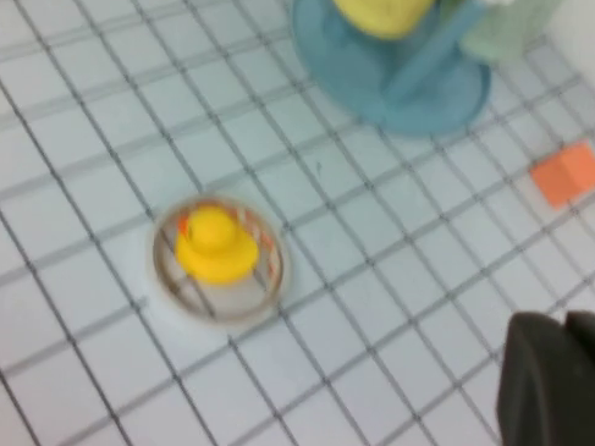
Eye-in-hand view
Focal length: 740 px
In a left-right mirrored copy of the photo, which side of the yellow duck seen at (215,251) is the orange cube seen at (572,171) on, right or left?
left

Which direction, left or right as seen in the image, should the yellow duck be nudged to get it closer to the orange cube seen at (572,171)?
right

